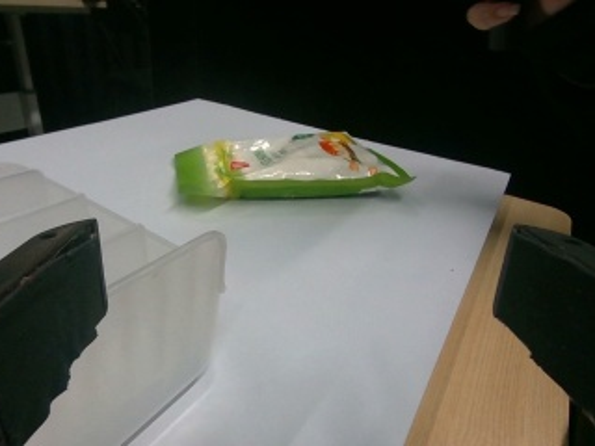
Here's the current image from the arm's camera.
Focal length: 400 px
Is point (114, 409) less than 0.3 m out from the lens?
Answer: yep
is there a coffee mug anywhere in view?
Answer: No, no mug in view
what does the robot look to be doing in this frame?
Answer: Probably a pick-and-place, reaching for the packet
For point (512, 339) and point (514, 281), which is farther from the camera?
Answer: point (512, 339)
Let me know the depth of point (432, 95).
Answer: 0.962 m
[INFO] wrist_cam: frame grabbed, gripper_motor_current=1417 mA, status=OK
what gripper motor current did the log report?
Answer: 1417 mA
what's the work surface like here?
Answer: It's a flat white sheet or board on top of a light wood table.
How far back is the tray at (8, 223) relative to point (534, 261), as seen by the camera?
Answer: 0.108 m
